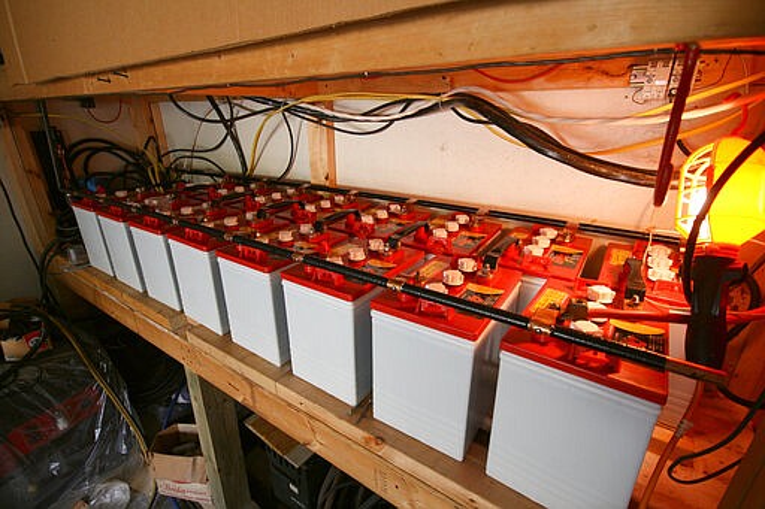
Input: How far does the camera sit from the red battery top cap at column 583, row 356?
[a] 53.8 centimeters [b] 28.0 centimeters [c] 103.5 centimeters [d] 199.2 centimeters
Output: a
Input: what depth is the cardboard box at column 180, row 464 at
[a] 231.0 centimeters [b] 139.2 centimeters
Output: b
